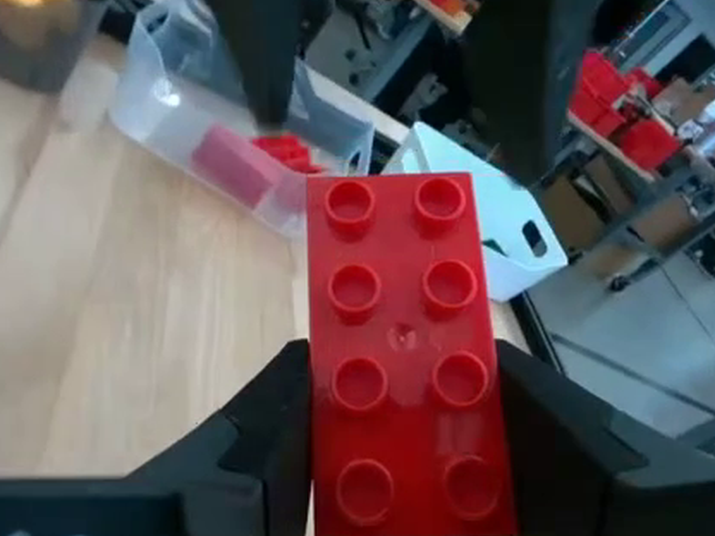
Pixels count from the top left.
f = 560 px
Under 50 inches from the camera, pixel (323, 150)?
yes
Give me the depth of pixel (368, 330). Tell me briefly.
Pixel (368, 330) sits about 3.8 inches away.
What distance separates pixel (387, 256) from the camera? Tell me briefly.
4.0 inches or so.
